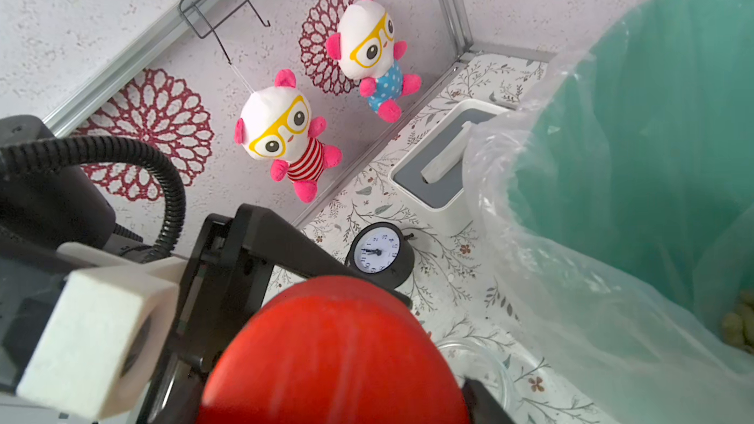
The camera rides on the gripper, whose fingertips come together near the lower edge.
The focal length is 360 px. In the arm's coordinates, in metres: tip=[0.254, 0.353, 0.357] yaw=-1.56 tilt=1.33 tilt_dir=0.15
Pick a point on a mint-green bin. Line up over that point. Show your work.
Mint-green bin: pixel (660, 187)
Spot straight below the gripper: (334, 403)
Offset right in the picture ≈ 0.184 m
Offset up in the picture ≈ 0.188 m
Picture right, in the arm's axes = (cos(yaw), sin(yaw)) = (cos(-1.56), sin(-1.56)) = (0.011, -1.000)
Picture up, in the arm's axes = (-sin(yaw), cos(yaw)) = (1.000, 0.011)
Move = offset right · picture right + offset up · picture up = 0.184 · (0.011, -1.000) + 0.188 · (1.000, 0.011) = (0.190, -0.182) m
Goal = tip + move = (0.254, 0.353) + (0.190, -0.182) = (0.444, 0.171) m
Distance to move = √(0.190² + (-0.182)²) = 0.263 m
Already lined up (within 0.02 m)? 0.263 ≥ 0.02, so no
